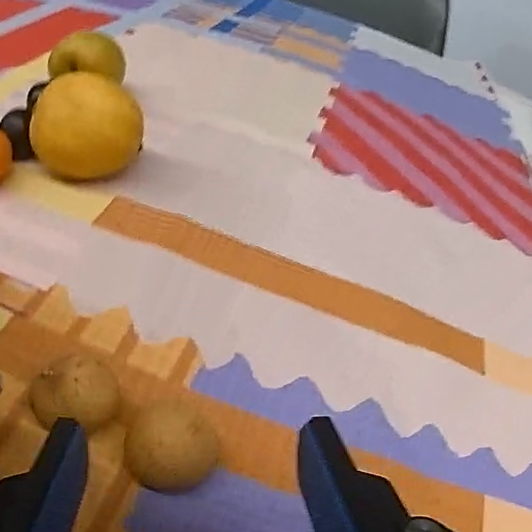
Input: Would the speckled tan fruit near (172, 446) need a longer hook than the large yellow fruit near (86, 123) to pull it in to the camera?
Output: no
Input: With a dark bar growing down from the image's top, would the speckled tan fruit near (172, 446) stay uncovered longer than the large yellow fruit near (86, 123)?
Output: yes
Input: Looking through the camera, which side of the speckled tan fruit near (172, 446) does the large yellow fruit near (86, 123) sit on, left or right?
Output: left
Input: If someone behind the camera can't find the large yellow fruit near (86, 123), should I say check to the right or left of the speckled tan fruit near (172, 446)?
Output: left
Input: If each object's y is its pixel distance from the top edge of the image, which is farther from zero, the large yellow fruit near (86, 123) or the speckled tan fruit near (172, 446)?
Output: the speckled tan fruit
